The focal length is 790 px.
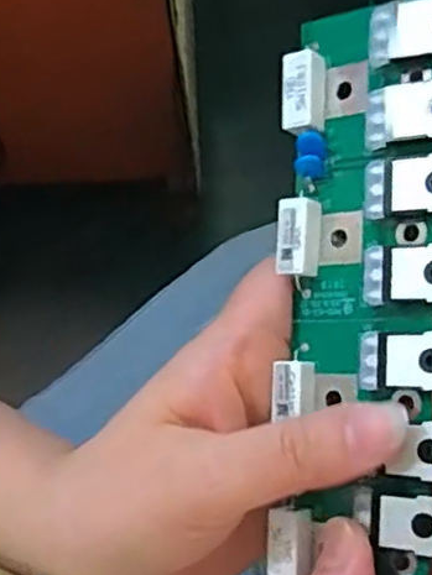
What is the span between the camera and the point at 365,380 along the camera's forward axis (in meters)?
0.218

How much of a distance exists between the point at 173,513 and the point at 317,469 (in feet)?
0.132

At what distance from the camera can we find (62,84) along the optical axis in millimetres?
880

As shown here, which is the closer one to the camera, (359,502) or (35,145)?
(359,502)

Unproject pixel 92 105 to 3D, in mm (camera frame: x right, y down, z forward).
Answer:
(-137, -201, 919)

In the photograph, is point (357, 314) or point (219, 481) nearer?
point (219, 481)

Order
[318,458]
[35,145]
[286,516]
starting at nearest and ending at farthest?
[318,458]
[286,516]
[35,145]

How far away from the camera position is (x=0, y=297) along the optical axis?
1.169 m

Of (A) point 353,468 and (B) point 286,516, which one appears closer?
(A) point 353,468

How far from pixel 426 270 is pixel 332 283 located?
0.106 ft

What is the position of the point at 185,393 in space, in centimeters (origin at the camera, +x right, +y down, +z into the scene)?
(-0.9, 3.0, 22.4)

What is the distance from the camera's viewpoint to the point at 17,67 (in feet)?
2.804

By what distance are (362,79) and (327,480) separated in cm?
11.8

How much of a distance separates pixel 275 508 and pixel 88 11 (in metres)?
0.643

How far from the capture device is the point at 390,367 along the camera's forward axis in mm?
213

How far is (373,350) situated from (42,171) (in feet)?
2.904

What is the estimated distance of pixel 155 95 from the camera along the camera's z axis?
0.898 metres

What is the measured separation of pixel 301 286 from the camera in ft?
0.789

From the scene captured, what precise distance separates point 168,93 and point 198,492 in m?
0.741

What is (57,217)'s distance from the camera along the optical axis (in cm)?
112.1

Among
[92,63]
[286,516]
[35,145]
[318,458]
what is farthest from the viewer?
[35,145]

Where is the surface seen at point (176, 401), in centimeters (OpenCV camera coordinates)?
(-1.1, 3.3, 22.4)

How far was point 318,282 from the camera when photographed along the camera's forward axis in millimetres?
238
